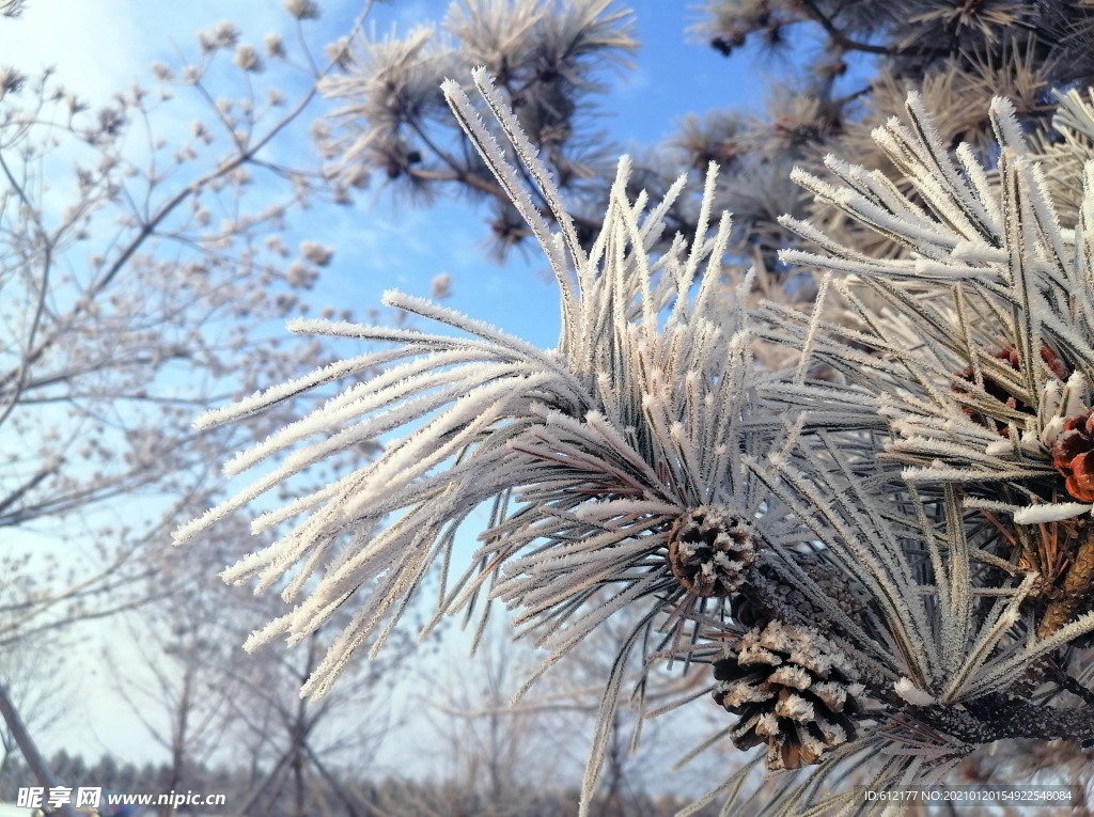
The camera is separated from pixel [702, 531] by 31 centimeters.
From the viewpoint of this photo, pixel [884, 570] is 32 centimeters away.
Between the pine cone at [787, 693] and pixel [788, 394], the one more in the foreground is the pine cone at [787, 693].
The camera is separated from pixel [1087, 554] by 32 centimeters.
